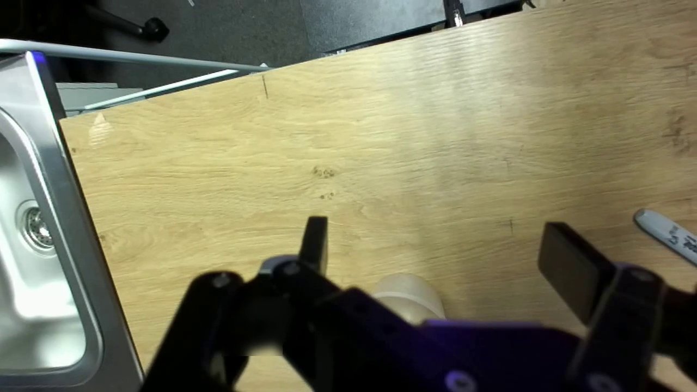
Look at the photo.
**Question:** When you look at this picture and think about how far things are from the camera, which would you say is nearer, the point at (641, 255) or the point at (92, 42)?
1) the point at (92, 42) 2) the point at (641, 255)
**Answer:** 2

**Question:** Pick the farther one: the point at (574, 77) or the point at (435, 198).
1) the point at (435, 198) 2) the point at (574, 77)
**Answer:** 1

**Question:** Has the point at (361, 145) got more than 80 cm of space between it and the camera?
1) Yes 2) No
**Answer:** 2

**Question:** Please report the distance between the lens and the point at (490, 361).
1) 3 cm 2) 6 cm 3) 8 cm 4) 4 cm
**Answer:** 3

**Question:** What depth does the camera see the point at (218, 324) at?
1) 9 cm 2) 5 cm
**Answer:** 1

